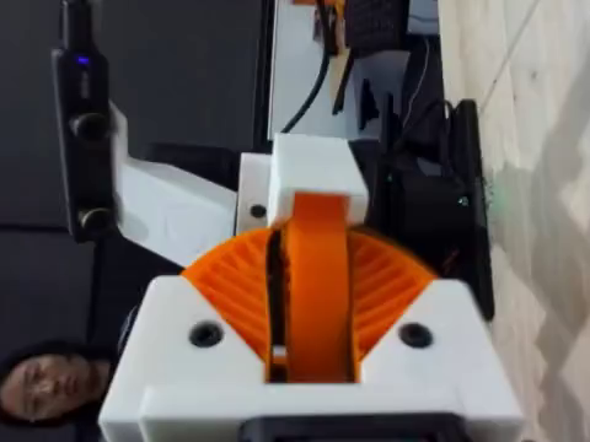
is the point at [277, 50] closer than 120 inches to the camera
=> Yep.
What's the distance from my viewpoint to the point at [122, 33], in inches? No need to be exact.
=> 85 inches.
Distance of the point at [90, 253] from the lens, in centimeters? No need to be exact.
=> 214 centimeters.
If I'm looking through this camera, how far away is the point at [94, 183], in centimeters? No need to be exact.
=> 31 centimeters.
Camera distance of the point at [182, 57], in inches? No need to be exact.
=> 86 inches.
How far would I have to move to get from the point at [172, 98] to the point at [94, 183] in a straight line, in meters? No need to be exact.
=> 2.01 meters.
